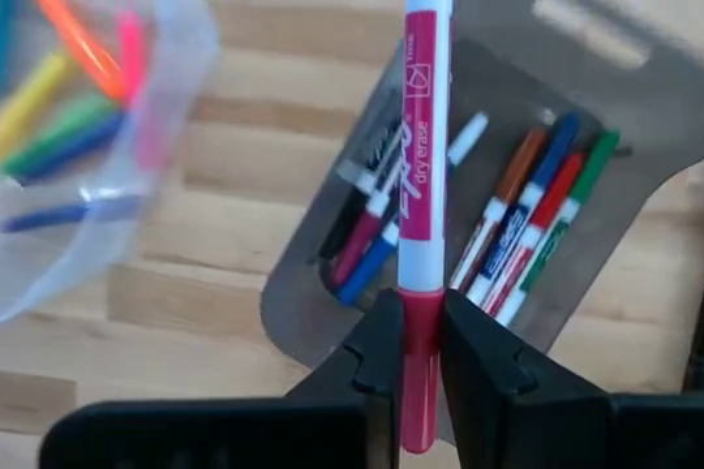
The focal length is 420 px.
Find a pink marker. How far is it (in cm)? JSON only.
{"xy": [425, 18], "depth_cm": 9.3}
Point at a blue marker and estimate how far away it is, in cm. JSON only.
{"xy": [522, 210], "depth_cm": 24.5}
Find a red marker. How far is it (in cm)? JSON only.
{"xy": [548, 209], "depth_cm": 24.3}
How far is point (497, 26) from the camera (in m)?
0.242
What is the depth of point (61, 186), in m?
0.261
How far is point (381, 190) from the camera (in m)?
0.245
